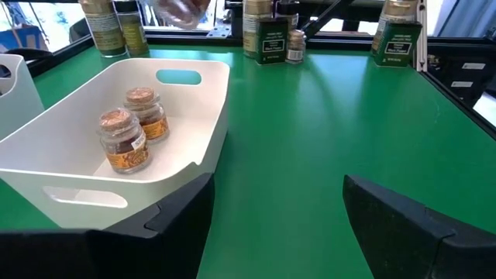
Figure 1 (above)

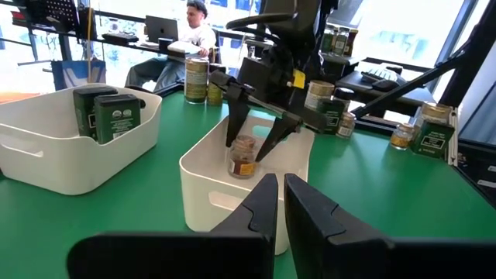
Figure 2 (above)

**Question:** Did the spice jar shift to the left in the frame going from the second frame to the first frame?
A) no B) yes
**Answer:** B

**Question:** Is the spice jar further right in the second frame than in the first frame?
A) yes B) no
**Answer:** A

